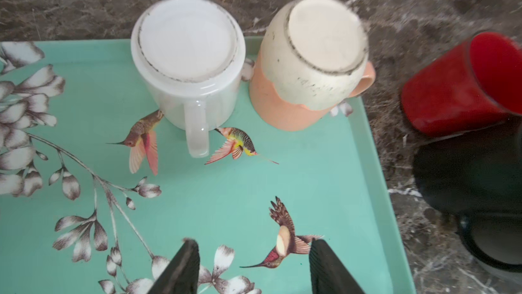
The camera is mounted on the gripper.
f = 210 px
Which side of the peach mug seen at (x=318, y=38), left or right as the camera sees it, would you poke so that it slides closer to the white mug seen at (x=188, y=45)?
right
Reading the image from its right edge, does the white mug seen at (x=188, y=45) come later than the peach mug seen at (x=318, y=38)?
yes
